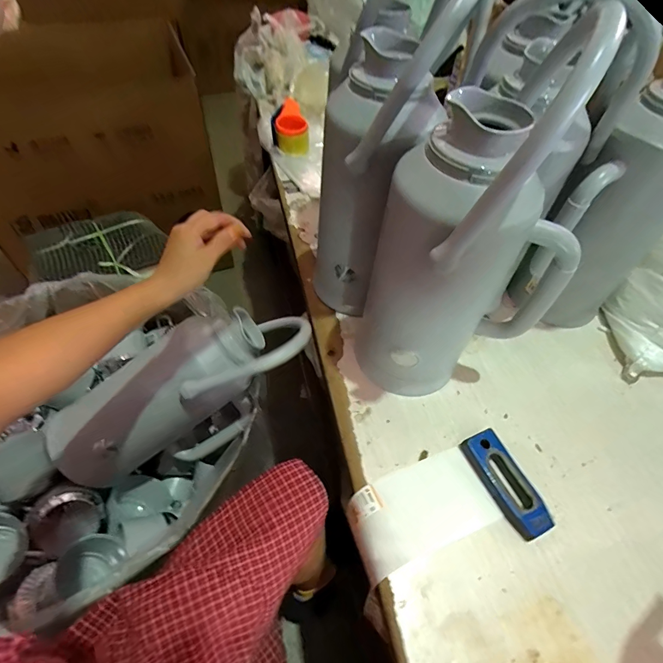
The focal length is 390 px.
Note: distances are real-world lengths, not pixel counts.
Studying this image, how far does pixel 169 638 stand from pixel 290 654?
73.9cm

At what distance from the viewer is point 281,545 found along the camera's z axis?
45.2 centimetres

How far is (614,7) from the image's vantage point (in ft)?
0.926

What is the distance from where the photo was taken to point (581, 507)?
531 mm

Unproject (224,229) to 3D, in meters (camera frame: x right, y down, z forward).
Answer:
(-0.132, -0.126, 0.482)

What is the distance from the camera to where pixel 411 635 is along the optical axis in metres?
0.435

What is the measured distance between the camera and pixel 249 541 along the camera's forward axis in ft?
1.462

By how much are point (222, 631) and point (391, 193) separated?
0.523m

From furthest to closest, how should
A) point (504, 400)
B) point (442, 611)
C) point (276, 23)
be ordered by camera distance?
point (276, 23)
point (504, 400)
point (442, 611)

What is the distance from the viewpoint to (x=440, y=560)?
0.477 m

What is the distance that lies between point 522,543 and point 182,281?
1.786 feet

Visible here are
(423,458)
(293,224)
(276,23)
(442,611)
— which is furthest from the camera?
(276,23)

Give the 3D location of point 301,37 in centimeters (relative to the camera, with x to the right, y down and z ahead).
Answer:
(-11.5, -115.2, 152.2)

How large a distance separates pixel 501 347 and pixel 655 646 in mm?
422

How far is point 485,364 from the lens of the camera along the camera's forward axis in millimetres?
670

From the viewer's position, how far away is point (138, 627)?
0.418m

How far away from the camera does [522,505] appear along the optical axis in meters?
0.510

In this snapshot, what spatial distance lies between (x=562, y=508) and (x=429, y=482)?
18.5cm

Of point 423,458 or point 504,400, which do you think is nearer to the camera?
point 423,458

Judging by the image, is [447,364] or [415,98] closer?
[415,98]

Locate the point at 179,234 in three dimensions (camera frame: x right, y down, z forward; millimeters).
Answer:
(-186, -119, 477)

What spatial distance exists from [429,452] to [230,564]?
0.299 m

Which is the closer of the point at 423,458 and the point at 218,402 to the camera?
the point at 423,458
